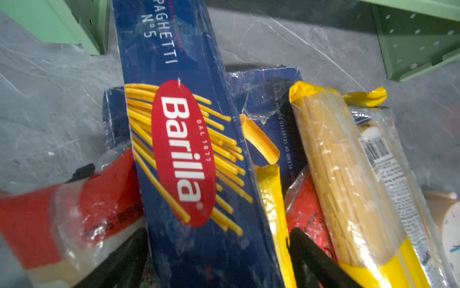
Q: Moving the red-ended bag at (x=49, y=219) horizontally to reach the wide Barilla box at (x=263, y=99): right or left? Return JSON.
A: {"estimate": "right"}
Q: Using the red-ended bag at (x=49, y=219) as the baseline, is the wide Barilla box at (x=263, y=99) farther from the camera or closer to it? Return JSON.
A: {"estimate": "farther"}
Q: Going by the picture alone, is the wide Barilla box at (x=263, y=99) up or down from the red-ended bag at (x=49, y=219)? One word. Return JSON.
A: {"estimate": "up"}
